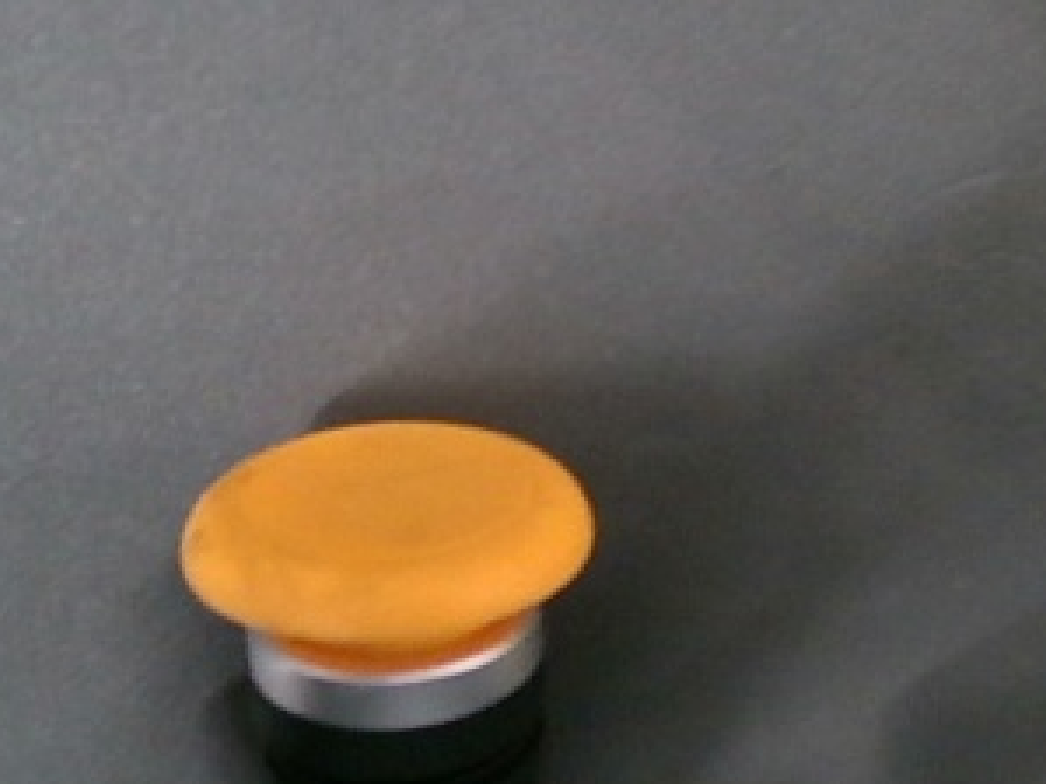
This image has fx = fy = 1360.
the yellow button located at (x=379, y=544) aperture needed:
3.6 cm.
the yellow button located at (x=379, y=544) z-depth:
12.0 cm.
